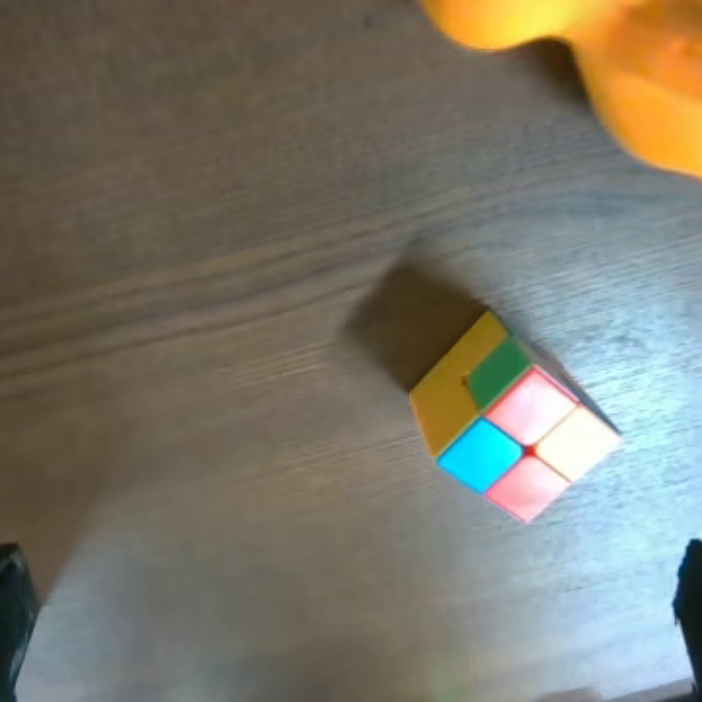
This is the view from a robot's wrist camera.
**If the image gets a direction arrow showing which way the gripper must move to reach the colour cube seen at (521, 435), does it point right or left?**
right

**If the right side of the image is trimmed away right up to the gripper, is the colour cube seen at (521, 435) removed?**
yes

